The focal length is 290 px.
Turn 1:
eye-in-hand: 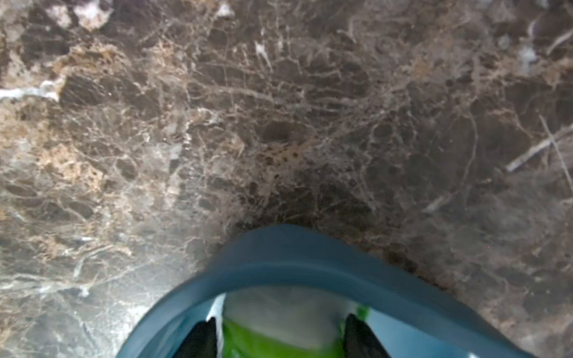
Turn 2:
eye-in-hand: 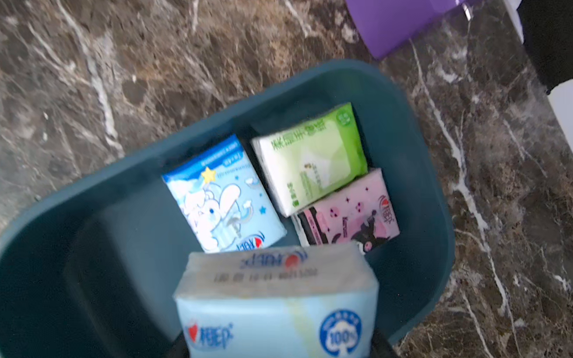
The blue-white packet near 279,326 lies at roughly 0.065 meters from the camera.
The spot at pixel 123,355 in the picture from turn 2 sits 0.196 meters from the camera.
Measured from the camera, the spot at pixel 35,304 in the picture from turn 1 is 0.147 meters away.
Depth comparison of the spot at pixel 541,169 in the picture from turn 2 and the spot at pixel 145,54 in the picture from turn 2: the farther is the spot at pixel 541,169 in the picture from turn 2.
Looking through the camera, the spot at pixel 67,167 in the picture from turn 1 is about 0.134 meters away.
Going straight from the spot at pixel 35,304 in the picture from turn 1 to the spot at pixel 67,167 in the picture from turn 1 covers 0.070 meters.
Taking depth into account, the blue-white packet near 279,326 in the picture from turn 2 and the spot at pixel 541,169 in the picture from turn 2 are 0.381 meters apart.
